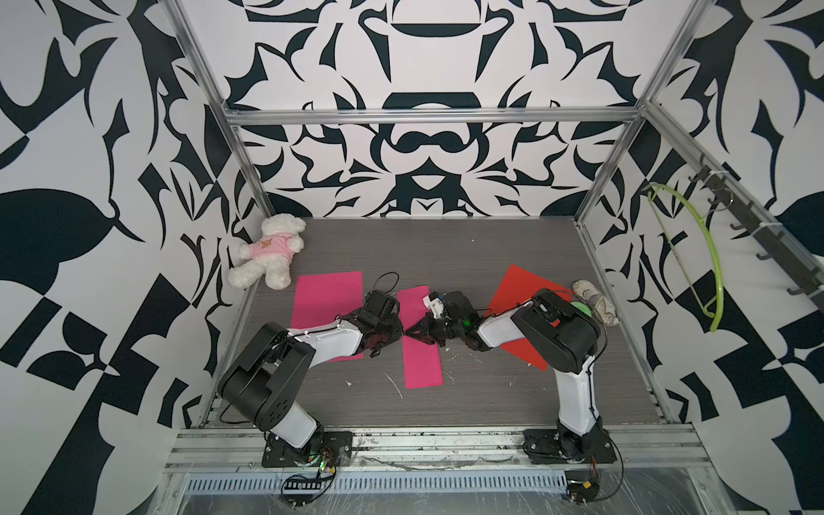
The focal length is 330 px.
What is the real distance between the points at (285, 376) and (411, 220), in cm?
88.7
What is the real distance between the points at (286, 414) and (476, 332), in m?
0.43
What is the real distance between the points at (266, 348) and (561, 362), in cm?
46.4
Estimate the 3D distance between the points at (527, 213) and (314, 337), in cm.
99.3
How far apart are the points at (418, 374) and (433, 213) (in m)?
0.62
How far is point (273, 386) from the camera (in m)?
0.45
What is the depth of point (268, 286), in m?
0.95
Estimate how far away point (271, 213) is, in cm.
120.9
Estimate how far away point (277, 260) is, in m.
1.00
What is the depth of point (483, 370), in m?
0.88
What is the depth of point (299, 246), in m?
1.03
